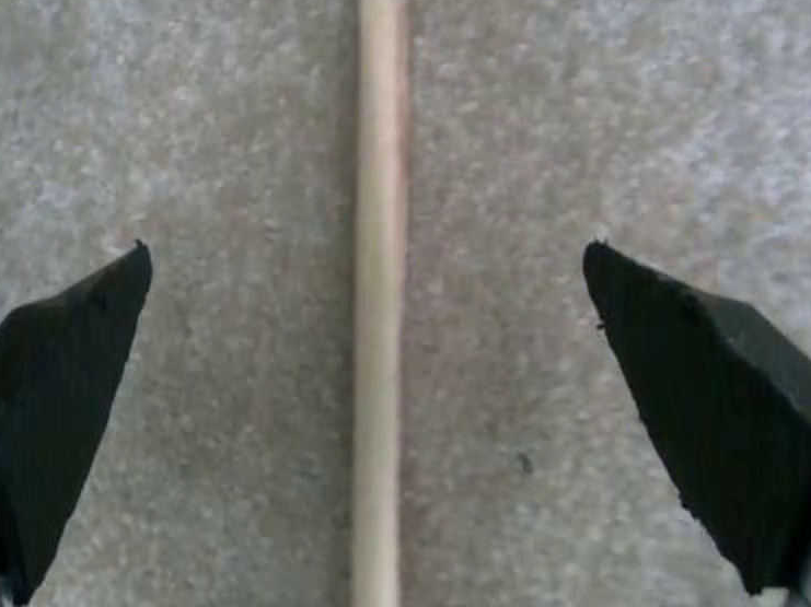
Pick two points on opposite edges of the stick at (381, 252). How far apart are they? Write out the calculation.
Physical span ~ 1.7 cm
Opposite edges: (354, 252), (406, 252)
Apparent span = 406 - 354 = 52 px
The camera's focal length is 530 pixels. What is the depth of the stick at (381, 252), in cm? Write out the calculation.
Depth = focal length * physical span / apparent span = 530 * 1.7 / 52 = 17.3 cm
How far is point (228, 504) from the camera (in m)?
0.169
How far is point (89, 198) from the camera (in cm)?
19.3
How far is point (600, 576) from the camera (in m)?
0.155
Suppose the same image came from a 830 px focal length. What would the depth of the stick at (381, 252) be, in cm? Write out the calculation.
Depth = focal length * physical span / apparent span = 830 * 1.7 / 52 = 27.1 cm
